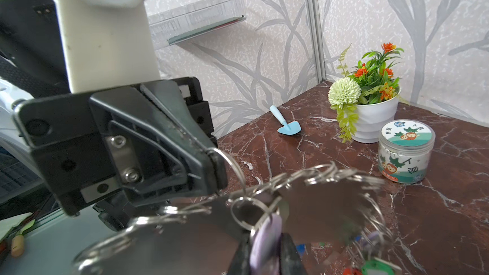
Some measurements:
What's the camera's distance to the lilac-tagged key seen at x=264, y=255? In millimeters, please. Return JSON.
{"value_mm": 78}
